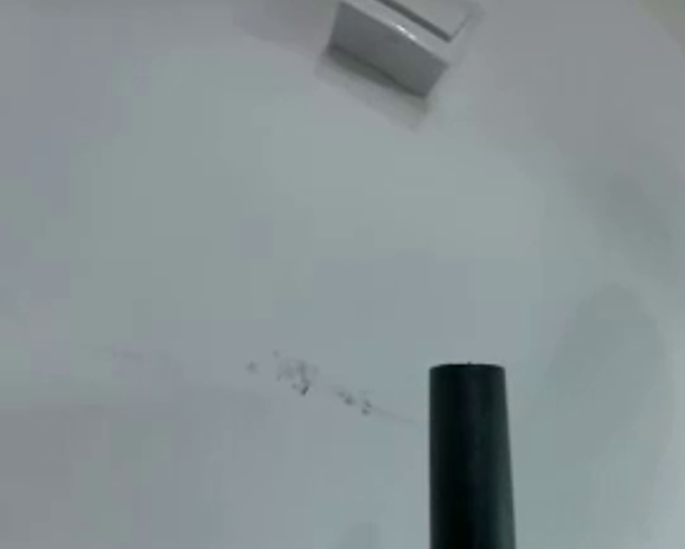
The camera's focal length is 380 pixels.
camera-to-spot at [466, 350] distance: 24.9 cm
the spot at [370, 112] range from camera: 29.0 cm
farther one between the spot at [390, 479] and the spot at [256, 168]: The spot at [256, 168]
the spot at [319, 307] camera depth: 24.0 cm
depth at the spot at [660, 206]: 34.8 cm
sensor-to-spot at [420, 492] distance: 21.3 cm
range the spot at [390, 479] to the spot at [420, 492]: 2.3 cm
